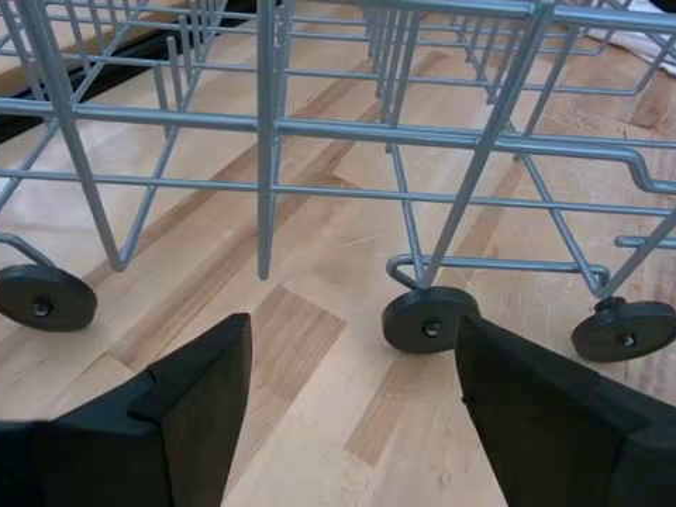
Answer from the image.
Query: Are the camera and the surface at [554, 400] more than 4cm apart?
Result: Yes.
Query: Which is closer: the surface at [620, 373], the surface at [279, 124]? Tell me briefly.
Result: The surface at [279, 124], it seems.
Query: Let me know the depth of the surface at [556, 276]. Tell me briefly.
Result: Roughly 28cm from the viewpoint.
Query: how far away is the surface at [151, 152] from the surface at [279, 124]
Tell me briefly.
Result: approx 22cm
